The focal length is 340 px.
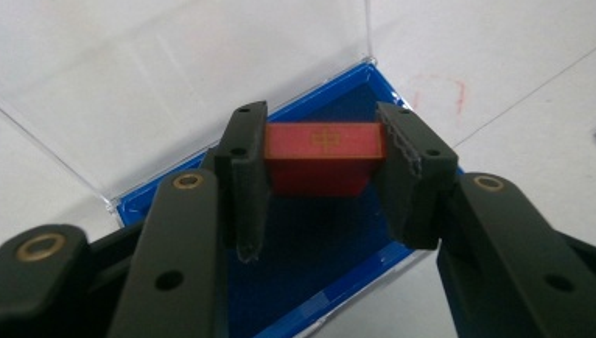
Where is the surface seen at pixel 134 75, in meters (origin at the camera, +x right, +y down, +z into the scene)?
(-0.089, -0.051, 0.181)

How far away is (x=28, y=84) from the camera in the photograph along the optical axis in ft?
0.589

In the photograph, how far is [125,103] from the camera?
6.91 inches

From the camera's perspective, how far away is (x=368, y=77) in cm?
16.0

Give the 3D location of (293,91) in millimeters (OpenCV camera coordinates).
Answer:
(-2, -41, 178)

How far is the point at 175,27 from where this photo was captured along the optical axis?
0.629 ft

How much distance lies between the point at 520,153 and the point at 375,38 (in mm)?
95

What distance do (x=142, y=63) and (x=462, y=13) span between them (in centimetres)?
18.4

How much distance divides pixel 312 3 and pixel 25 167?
0.573ft

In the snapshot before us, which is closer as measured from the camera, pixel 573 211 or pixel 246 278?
pixel 246 278

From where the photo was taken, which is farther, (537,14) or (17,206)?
(537,14)

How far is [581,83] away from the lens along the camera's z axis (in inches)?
6.93

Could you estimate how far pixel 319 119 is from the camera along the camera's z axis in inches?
6.17

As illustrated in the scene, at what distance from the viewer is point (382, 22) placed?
191 millimetres

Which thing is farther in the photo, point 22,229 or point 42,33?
point 42,33

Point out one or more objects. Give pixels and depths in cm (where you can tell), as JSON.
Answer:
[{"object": "open case", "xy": [310, 248], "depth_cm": 13.6}, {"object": "small red block", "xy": [321, 158]}]

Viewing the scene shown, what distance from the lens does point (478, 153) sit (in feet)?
0.539

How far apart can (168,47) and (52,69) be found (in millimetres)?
64
